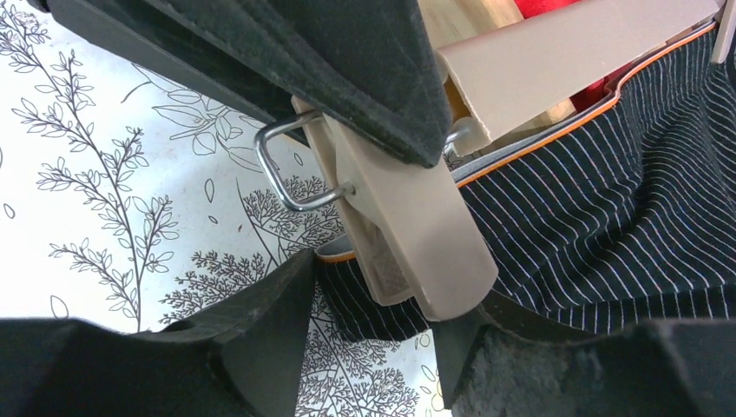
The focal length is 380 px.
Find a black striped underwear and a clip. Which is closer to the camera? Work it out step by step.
Black striped underwear: pixel (601, 208), depth ~ 15.4 cm
Clip: pixel (425, 260), depth ~ 7.6 cm
Compare the depths: 7.6 < 15.4
Answer: clip
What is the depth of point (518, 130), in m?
0.158
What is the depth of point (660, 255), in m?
0.157
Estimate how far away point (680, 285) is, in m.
0.153
